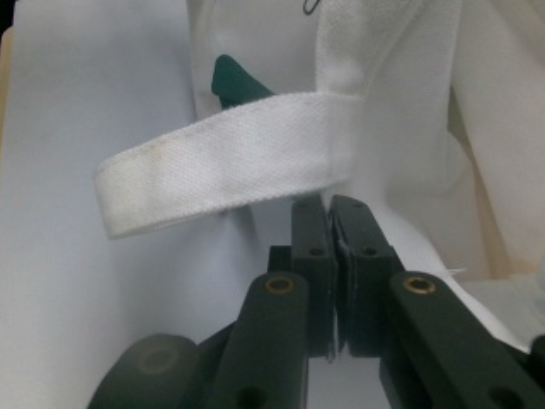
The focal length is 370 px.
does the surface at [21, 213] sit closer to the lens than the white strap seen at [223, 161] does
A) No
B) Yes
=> A)
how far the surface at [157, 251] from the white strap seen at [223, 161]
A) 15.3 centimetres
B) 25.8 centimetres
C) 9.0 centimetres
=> A)
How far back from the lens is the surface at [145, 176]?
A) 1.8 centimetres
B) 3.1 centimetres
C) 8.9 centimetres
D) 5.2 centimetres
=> C)
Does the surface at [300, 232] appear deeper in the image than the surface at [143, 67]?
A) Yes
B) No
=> B)
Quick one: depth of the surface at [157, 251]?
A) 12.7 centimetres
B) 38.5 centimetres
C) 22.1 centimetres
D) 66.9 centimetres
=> C)
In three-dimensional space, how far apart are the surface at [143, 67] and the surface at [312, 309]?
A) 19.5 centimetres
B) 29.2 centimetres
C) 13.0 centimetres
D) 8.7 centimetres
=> B)
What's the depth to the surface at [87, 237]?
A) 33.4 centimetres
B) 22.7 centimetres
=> B)
